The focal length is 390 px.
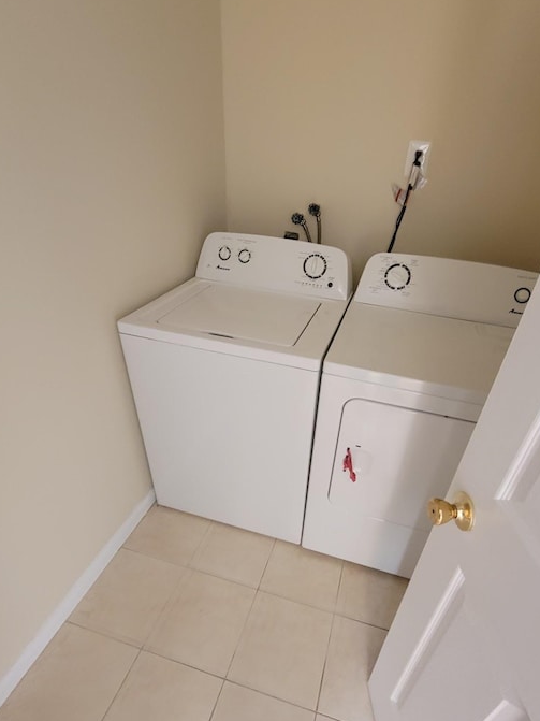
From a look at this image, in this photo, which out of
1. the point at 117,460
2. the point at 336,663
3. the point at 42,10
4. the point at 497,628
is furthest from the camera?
the point at 117,460

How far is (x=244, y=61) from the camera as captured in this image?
1.63m

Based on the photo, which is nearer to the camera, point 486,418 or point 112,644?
point 486,418

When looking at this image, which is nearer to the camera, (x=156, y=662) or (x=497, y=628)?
(x=497, y=628)

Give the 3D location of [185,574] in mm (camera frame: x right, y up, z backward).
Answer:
(-328, -841, -1488)

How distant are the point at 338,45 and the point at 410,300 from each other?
0.94 metres

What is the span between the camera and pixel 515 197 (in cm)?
149

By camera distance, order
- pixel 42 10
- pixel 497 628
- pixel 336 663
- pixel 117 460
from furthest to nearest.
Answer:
1. pixel 117 460
2. pixel 336 663
3. pixel 42 10
4. pixel 497 628

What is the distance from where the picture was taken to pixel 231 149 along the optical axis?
179cm

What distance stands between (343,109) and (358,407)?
3.84ft

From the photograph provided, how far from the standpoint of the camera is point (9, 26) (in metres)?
0.90

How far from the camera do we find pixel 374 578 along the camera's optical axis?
1472 millimetres

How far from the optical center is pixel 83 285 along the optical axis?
1181 millimetres

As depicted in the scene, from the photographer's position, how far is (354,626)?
1.31 m

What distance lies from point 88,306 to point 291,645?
1286 millimetres

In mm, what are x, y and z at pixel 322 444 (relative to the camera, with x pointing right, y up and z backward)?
(174, -277, -1243)

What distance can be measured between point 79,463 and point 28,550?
277mm

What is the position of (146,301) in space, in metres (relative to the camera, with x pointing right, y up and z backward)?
(-0.44, 0.21, -1.48)

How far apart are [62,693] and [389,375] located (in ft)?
4.52

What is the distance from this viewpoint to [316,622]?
1.33m

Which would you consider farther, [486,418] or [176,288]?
[176,288]

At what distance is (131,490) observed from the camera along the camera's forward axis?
1609 millimetres

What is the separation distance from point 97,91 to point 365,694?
1.92 m
